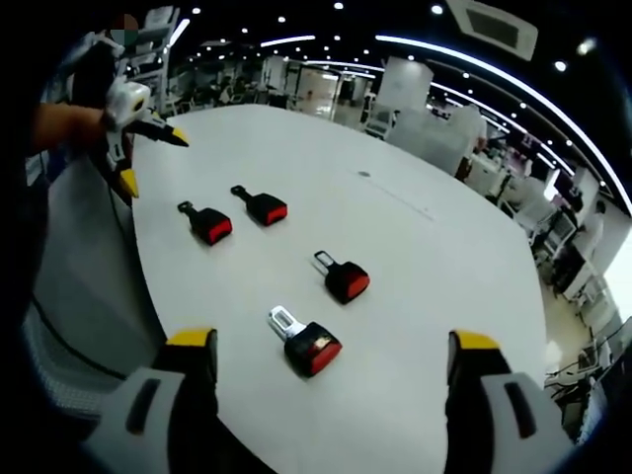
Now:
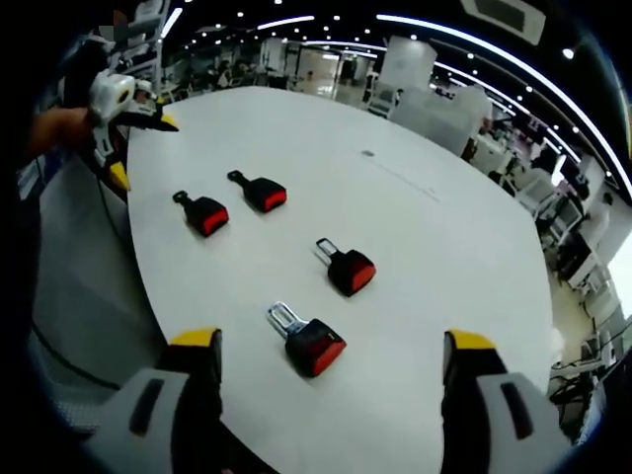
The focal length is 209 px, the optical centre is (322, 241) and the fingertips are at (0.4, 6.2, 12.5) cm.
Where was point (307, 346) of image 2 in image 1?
[305, 348]
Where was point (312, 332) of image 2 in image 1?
[310, 334]
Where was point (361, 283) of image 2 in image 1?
[357, 292]
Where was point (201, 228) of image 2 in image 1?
[206, 237]
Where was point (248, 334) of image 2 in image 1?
[248, 336]
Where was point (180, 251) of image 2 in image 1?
[184, 257]
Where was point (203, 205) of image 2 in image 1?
[208, 216]
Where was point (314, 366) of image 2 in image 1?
[311, 366]
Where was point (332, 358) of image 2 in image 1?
[329, 359]
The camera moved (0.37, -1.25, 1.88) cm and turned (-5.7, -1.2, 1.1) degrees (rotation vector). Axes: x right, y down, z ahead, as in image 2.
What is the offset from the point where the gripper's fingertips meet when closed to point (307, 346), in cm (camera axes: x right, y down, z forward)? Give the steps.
In image 1: (305, 348)
Lens distortion: small
With the camera's turn undone = (305, 348) rotated by (5.7, 1.2, -1.1) degrees = (312, 323)
Parallax in y = 323 - 346 = -23 px
Pixels from centre = 323 - 241 = 82 px
Depth = (focal length × move down - pixels from centre × move ahead) / parallax = (209 × (-1.25) - 82 × 1.88) / (-23) = (-261.25 - 154.16) / (-23) = -415.41 / (-23) = 18.1 cm
Right of the camera ≈ -1.4 cm
Down from the camera ≈ 10.1 cm
Offset = (right, down, depth) - fingertips = (-1.4, 10.1, 18.1) - (0.4, 6.2, 12.5) = (-1.8, 3.9, 5.6) cm
Between the fingers? no
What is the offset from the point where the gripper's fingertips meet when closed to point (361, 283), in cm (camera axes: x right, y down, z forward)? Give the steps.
In image 1: (357, 292)
Lens distortion: small
With the camera's turn undone = (357, 292) rotated by (5.7, 1.2, -1.1) degrees = (362, 270)
Parallax in y = 270 - 283 = -13 px
Pixels from centre = 270 - 241 = 29 px
Depth = (focal length × move down - pixels from centre × move ahead) / parallax = (209 × (-1.25) - 29 × 1.88) / (-13) = (-261.25 - 54.52) / (-13) = -315.77 / (-13) = 24.3 cm
Right of the camera ≈ 4.7 cm
Down from the camera ≈ 5.1 cm
Offset = (right, down, depth) - fingertips = (4.7, 5.1, 24.3) - (0.4, 6.2, 12.5) = (4.3, -1.1, 11.8) cm
Between the fingers? no
